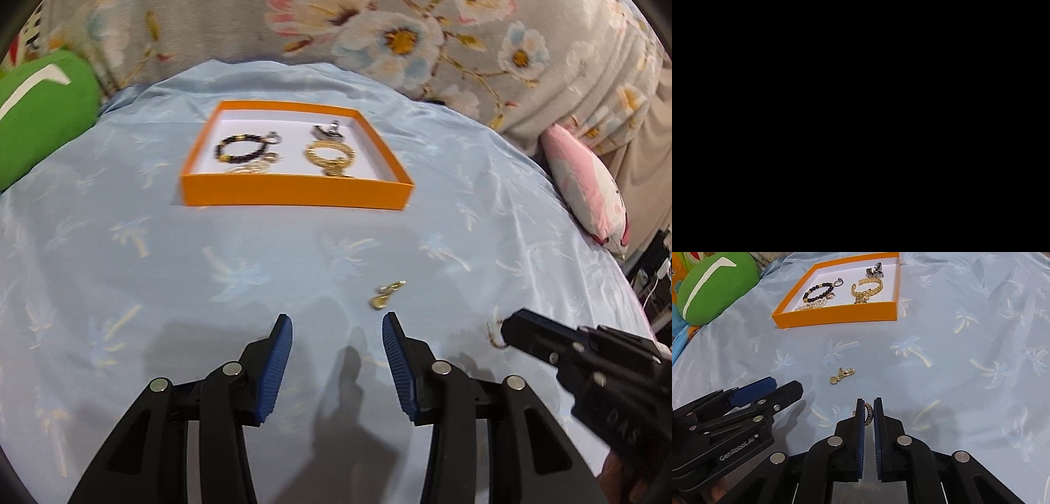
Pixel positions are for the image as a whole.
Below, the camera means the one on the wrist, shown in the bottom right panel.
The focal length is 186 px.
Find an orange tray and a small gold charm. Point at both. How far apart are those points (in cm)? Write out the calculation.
Orange tray: pixel (835, 316), depth: about 26.0 cm
Small gold charm: pixel (842, 375), depth: about 20.4 cm
Offset in the image plane: about 8.2 cm
Depth offset = 26.0 - 20.4 = 5.6 cm
Distance = sqrt(offset in the image plane^2 + depth offset^2) = sqrt(8.2^2 + 5.6^2) = 9.9 cm
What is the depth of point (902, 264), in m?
0.363
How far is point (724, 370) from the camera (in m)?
0.257
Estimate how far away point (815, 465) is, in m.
0.061
